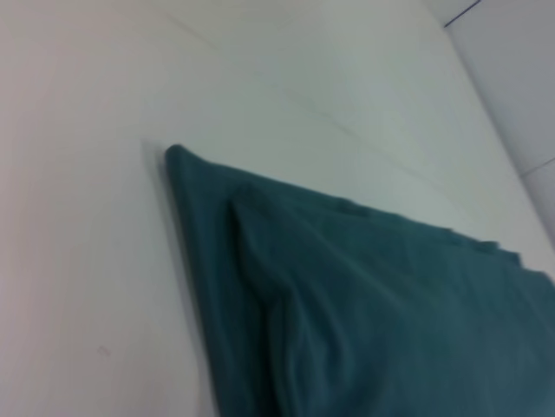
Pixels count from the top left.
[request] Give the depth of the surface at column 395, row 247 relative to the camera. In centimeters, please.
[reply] Its depth is about 38.2 cm.
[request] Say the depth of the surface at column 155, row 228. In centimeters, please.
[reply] I'd say 24.6 cm.
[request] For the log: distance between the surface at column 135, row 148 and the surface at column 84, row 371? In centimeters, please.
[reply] About 11.6 cm apart.
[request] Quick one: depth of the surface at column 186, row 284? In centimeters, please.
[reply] 24.3 cm or so.
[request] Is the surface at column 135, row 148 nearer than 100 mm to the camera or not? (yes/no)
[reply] no
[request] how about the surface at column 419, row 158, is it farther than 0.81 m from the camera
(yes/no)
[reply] no
